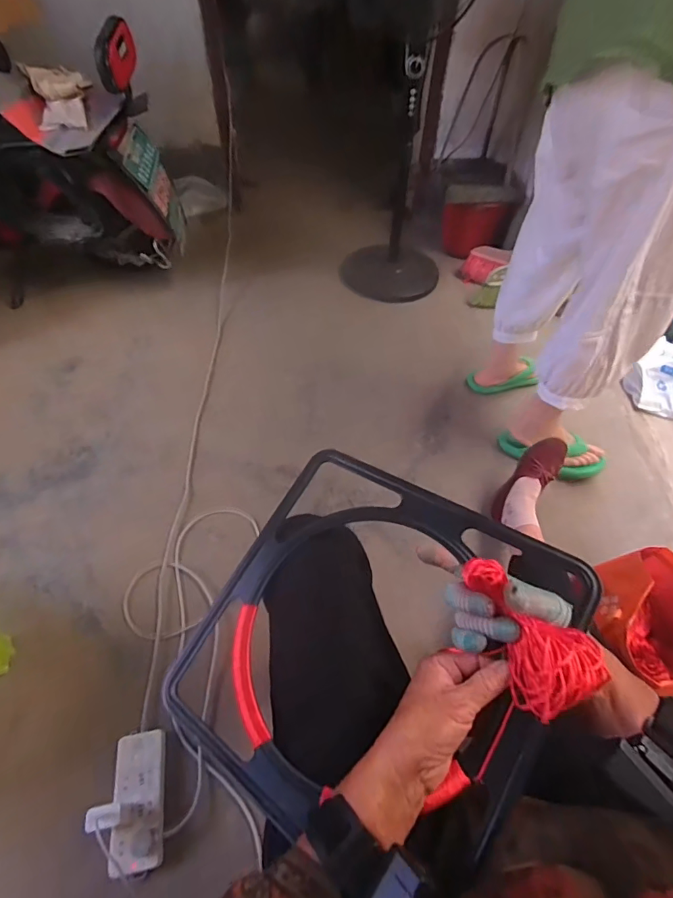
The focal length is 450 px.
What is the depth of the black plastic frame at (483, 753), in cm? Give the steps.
Edges: (432, 494), (268, 863)
True size ≈ 39.2 cm
Size in the image = √((432 − 268)² + (863 − 494)²) = 404 px
Depth = focal length × true size / size in the image = 450 × 39.2 / 404 = 43.7 cm
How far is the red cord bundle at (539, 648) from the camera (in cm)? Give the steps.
Edges: (475, 558), (545, 725)
True size ≈ 15.2 cm
Size in the image = √((545 − 475)² + (725 − 558)²) = 181 px
Depth = focal length × true size / size in the image = 450 × 15.2 / 181 = 37.8 cm
